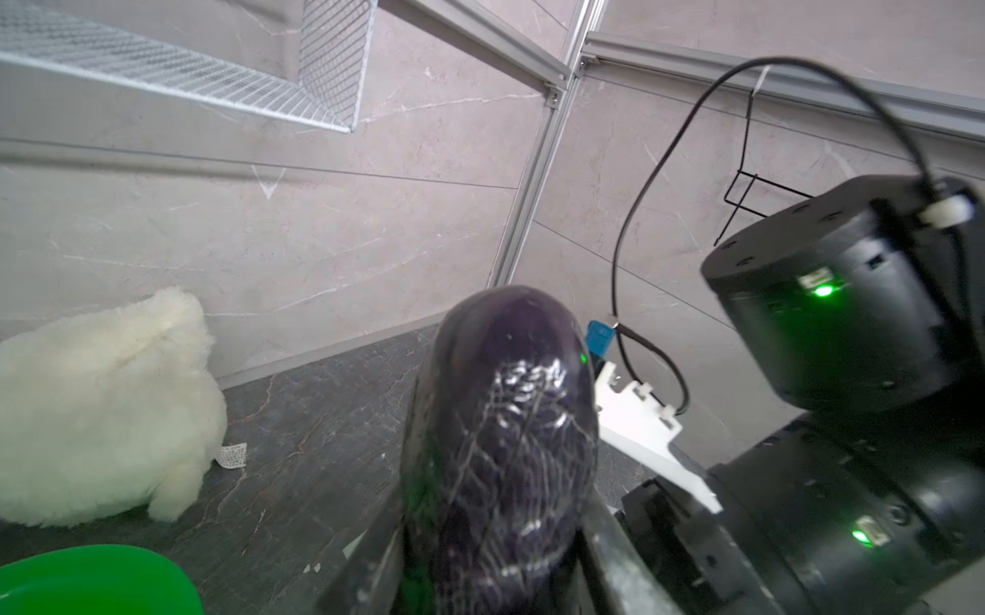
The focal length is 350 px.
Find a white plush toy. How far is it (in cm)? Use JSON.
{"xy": [111, 395], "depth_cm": 23.6}
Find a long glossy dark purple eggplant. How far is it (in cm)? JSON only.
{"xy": [500, 438], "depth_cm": 6.3}
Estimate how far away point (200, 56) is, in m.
0.262
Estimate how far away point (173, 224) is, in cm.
31.1
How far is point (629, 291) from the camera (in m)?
0.615
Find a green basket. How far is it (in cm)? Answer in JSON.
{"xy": [104, 579], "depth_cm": 17.0}
